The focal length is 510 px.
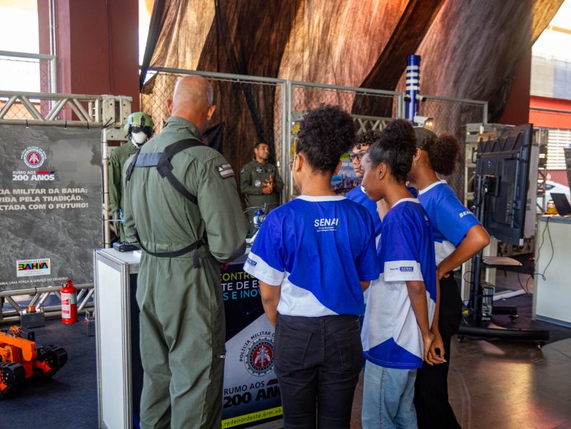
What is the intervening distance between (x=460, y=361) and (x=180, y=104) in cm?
322

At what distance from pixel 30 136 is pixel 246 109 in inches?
133

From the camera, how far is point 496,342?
4683mm

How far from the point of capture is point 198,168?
2027mm

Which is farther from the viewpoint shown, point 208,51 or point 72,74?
point 208,51

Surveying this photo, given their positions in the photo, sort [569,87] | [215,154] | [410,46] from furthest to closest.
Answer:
[569,87] → [410,46] → [215,154]

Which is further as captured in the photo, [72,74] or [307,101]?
[307,101]

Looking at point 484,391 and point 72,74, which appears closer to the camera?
point 484,391

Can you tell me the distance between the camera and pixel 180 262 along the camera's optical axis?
81.4 inches

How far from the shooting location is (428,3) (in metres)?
9.11

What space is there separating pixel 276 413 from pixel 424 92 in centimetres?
809

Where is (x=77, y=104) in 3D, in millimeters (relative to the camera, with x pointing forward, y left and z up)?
(5212, 2114, 1121)

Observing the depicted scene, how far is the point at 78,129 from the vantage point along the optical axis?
5.19 metres

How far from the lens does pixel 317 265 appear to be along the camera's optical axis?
5.40 feet

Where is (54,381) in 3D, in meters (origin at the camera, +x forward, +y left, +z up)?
(3.75, 1.69, -1.22)

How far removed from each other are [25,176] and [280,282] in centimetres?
418

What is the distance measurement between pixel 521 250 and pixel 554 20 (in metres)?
10.2

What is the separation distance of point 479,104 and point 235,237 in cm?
775

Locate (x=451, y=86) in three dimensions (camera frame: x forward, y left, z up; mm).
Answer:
(9667, -3138, 2422)

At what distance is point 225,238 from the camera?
6.69ft

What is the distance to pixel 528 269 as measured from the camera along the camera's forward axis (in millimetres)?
8148

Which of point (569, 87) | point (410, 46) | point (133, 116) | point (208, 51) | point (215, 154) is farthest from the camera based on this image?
point (569, 87)

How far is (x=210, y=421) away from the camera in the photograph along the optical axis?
2.15 metres
